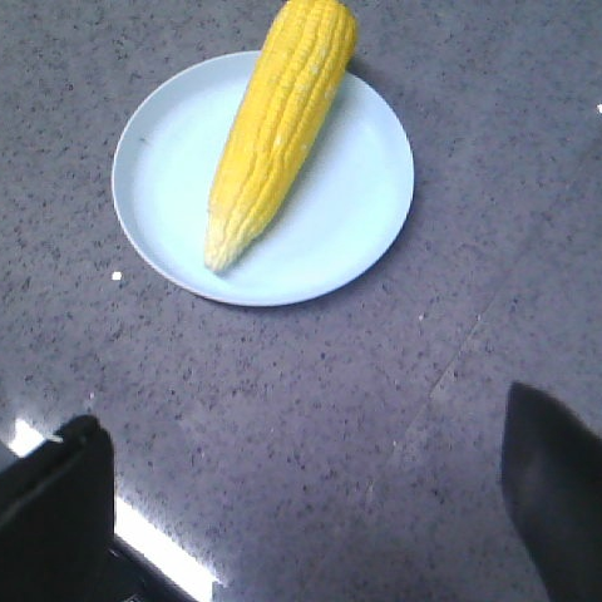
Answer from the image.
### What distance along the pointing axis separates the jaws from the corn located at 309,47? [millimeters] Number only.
288

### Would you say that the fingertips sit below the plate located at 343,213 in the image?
yes

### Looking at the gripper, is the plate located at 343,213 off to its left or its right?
right

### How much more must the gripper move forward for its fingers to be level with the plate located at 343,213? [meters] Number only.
0.280

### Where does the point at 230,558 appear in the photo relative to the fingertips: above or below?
below

